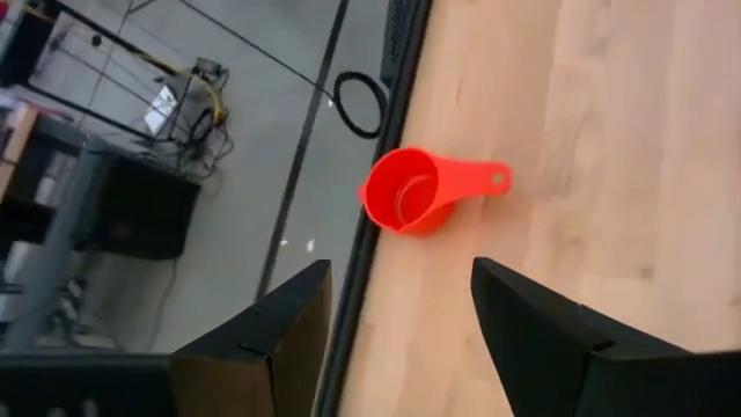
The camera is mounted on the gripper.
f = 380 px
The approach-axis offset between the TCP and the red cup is 30.3 cm.
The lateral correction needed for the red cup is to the right.
